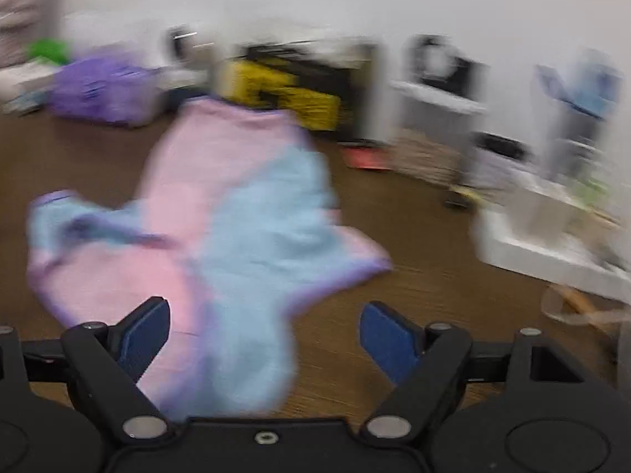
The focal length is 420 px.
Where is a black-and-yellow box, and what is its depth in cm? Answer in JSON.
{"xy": [326, 95], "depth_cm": 53.4}
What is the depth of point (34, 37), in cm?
78.9
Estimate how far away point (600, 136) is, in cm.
40.6
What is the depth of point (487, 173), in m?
0.49
